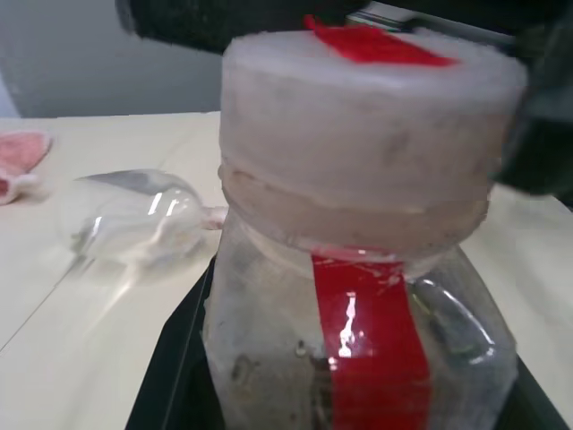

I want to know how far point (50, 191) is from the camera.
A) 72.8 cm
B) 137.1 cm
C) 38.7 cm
C)
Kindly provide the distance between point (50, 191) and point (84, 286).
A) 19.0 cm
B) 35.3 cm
A)
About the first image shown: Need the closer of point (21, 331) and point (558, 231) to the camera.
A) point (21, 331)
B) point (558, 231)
A)
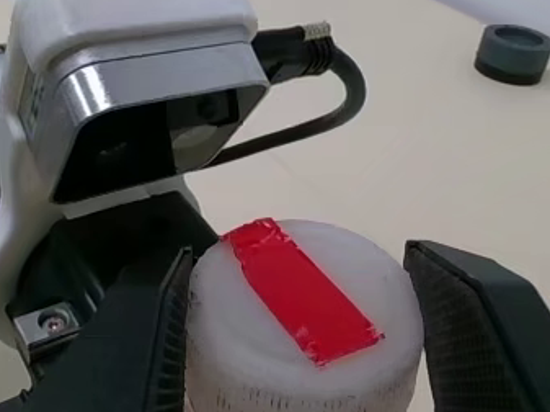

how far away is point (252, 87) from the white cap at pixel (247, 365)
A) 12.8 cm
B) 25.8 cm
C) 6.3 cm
C)
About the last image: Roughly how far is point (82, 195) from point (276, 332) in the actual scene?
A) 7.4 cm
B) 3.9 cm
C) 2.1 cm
A)
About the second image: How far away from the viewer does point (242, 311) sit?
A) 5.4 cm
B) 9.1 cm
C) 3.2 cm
B)
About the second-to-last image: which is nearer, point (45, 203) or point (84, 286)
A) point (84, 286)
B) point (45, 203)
A)
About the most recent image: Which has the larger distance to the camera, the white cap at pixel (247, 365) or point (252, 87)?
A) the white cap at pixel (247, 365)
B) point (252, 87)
B)
